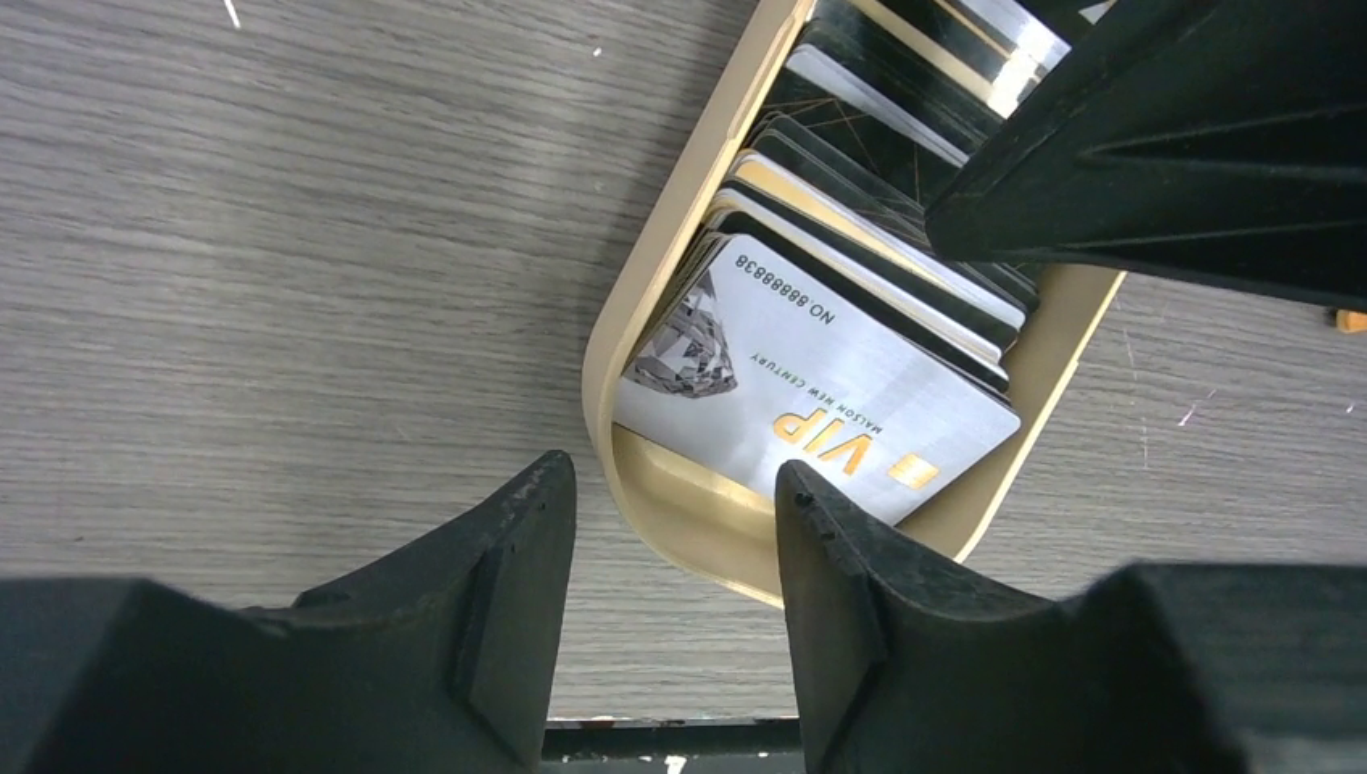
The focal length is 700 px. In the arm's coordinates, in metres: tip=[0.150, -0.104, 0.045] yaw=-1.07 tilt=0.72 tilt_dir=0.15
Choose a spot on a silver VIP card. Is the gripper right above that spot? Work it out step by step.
Silver VIP card: pixel (806, 395)
Where the gripper would land: (653, 453)
Error right in the picture ≈ 0.031 m
Error up in the picture ≈ 0.016 m
Picture right, in the arm's axes = (cos(yaw), sin(yaw)) = (cos(-1.07), sin(-1.07)) = (0.480, -0.877)
Picture up, in the arm's axes = (-sin(yaw), cos(yaw)) = (0.877, 0.480)
Move = error right × picture right + error up × picture up = 0.031 × (0.480, -0.877) + 0.016 × (0.877, 0.480) = (0.029, -0.020) m
Target = tip + move = (0.150, -0.104) + (0.029, -0.020) = (0.179, -0.124) m
Distance to move = √(0.029² + (-0.020)²) = 0.035 m
Lined up (within 0.02 m)? 0.035 ≥ 0.02, so no
